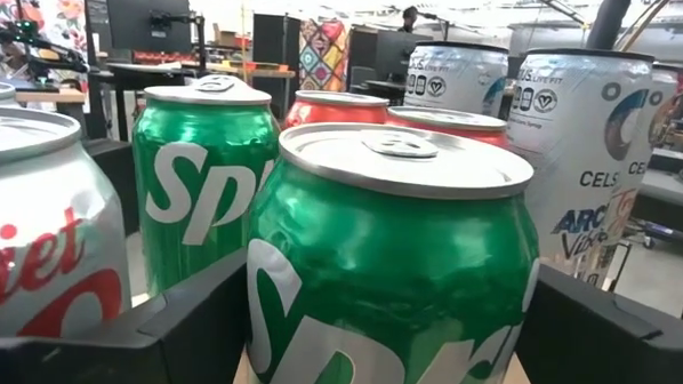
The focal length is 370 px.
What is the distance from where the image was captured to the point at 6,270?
0.054 meters

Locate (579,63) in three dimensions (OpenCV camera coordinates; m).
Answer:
(0.106, -0.057, 0.164)

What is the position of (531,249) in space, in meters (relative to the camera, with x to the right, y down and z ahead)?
(0.038, 0.012, 0.073)

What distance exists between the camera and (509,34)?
14.980 feet

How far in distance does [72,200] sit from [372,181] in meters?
0.054

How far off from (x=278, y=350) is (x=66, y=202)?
1.87 inches

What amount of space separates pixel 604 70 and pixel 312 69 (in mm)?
5437

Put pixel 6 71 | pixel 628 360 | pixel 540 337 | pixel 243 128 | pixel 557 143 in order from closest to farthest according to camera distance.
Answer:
pixel 628 360, pixel 540 337, pixel 243 128, pixel 557 143, pixel 6 71

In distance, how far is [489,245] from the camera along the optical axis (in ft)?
0.215

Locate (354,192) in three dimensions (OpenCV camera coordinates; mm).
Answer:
(2, 0, 65)

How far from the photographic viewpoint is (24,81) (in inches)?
89.55

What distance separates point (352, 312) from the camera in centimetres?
6.4

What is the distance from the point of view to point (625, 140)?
0.171 meters

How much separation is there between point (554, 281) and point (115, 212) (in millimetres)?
96

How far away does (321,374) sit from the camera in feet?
0.229

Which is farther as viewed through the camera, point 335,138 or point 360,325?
point 335,138

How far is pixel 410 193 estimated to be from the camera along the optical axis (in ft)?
0.204

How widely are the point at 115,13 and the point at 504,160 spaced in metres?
3.065

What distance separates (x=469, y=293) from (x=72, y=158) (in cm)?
7.7

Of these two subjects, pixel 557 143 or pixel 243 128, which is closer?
pixel 243 128

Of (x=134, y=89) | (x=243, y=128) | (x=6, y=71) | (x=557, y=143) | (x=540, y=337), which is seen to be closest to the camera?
(x=540, y=337)

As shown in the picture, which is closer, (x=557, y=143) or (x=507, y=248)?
(x=507, y=248)

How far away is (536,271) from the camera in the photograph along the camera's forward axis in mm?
74
